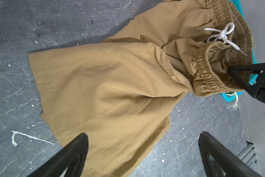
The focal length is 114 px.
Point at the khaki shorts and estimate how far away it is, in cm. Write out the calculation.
Pixel: (122, 84)
Endpoints: (51, 130), (251, 31)
Apparent size = √((251 − 51)² + (130 − 31)²) = 223 px
Real size ≈ 47.4 cm
Depth = focal length × real size ÷ apparent size = 114 × 47.4 ÷ 223 = 24.2 cm
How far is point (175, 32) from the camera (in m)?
0.311
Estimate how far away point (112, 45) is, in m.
0.266
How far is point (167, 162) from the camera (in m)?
0.336
